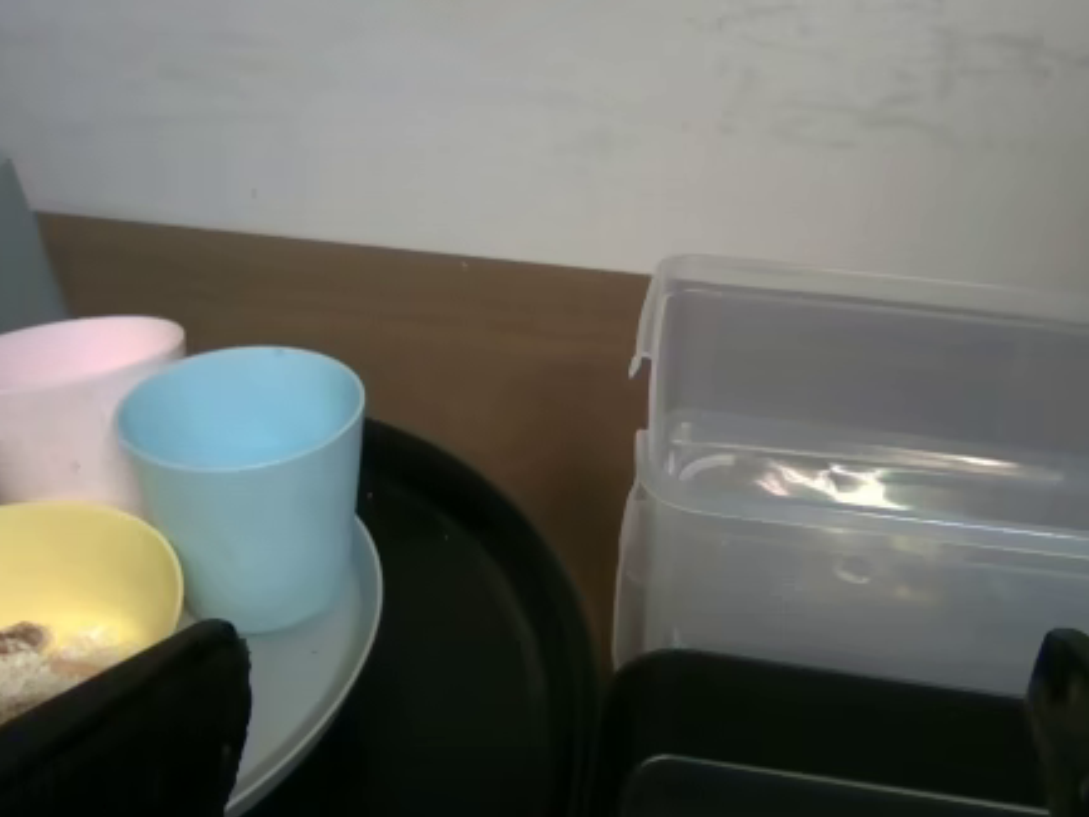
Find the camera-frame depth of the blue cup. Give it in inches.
12 inches

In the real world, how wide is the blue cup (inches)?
3 inches

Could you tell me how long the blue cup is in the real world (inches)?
4 inches

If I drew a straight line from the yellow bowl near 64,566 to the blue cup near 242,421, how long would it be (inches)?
3 inches

